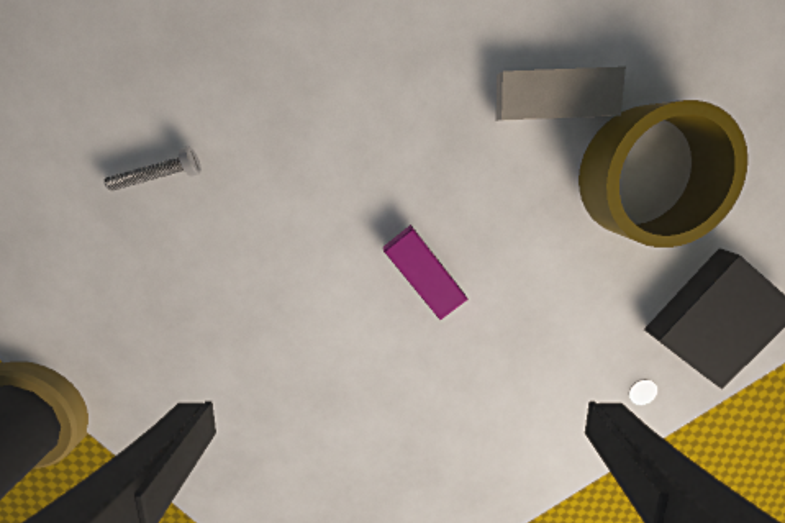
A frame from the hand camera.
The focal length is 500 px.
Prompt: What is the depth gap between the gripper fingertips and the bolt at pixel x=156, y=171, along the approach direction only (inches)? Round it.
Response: 10

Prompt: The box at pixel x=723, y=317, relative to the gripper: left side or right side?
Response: right

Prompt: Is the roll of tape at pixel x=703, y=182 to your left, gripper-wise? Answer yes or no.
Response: no

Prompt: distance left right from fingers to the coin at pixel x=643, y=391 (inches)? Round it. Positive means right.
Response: +8

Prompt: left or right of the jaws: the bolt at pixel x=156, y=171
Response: left

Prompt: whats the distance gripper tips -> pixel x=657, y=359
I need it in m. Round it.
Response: 0.37

